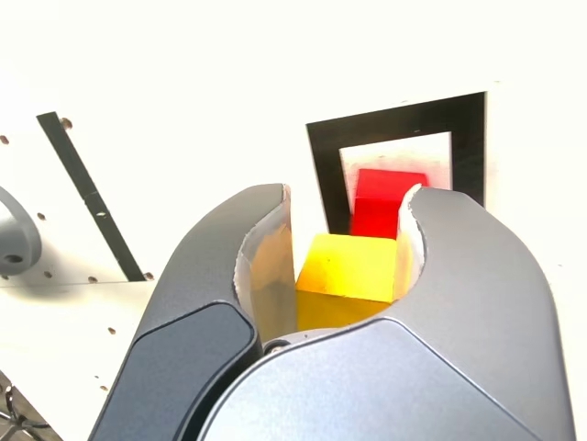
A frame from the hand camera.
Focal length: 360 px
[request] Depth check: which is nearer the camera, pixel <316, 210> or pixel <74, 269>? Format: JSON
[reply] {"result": "pixel <316, 210>"}
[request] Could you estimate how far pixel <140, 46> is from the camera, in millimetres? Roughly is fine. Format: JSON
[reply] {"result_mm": 213}
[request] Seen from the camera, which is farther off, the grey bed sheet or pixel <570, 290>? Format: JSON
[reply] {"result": null}
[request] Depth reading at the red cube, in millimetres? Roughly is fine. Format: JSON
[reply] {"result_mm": 189}
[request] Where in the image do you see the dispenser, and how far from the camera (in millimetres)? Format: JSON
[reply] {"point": null, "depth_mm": null}
